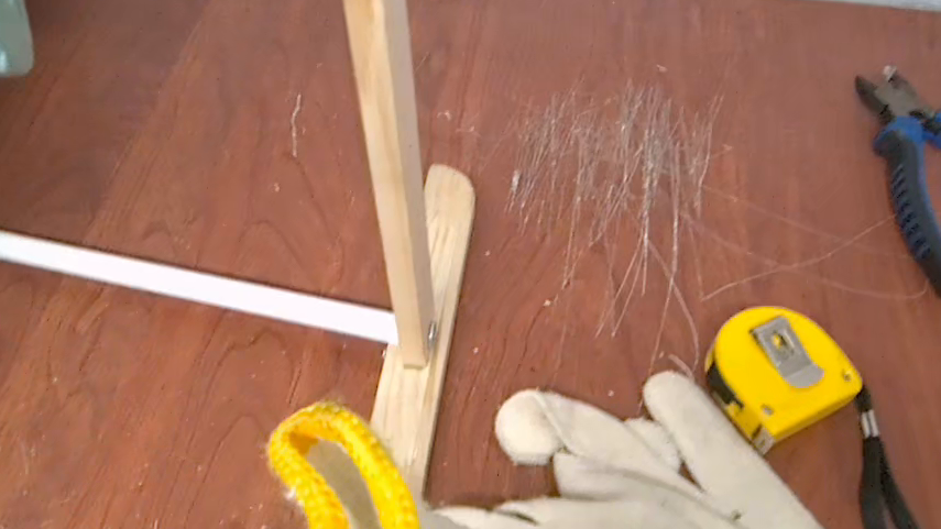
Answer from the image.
If a spotlight crossed the photo starting at the left edge, would it light the yellow tape measure after or before lighting the centre?
Answer: after
If a marble started at the yellow tape measure and rolled straight toward the left edge of the photo, would it cross the photo's centre line?
Answer: yes
